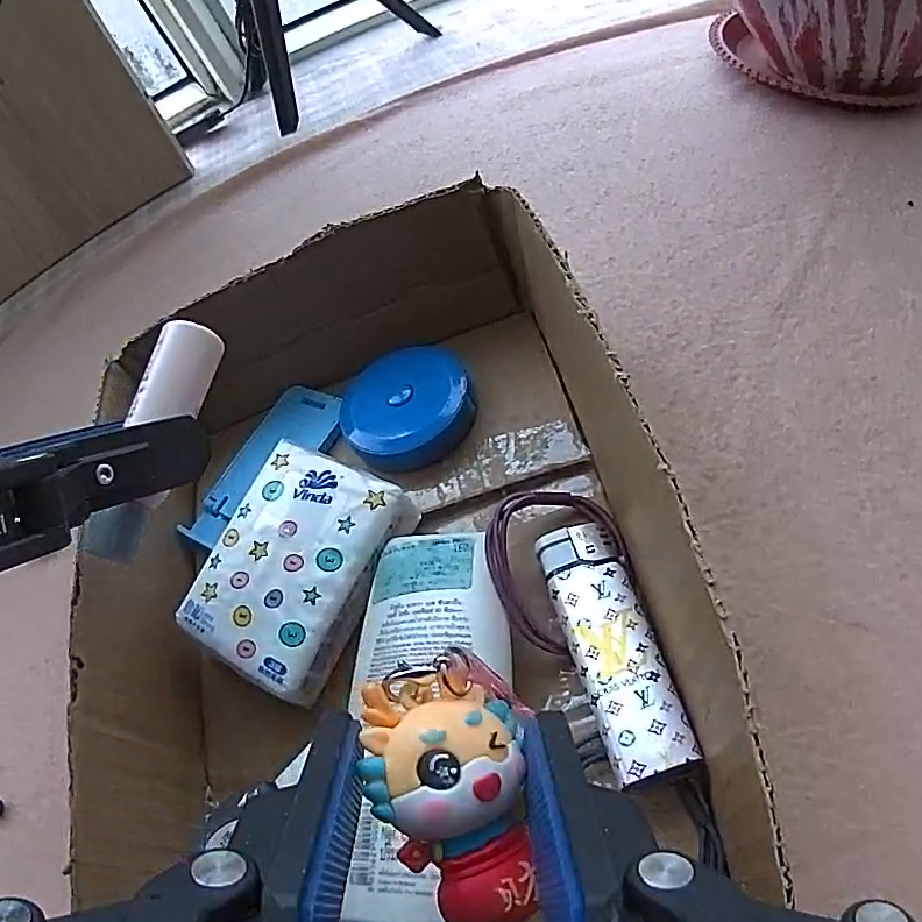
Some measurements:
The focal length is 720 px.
the white patterned lighter at (x=646, y=730) aperture needed: 2.3 centimetres
Distance (the keychain doll at (x=439, y=767), the white patterned lighter at (x=646, y=730)): 8.2 centimetres
the cardboard box at (x=459, y=268) depth value: 25.2 centimetres
the white patterned lighter at (x=646, y=730) depth estimate: 17.0 centimetres
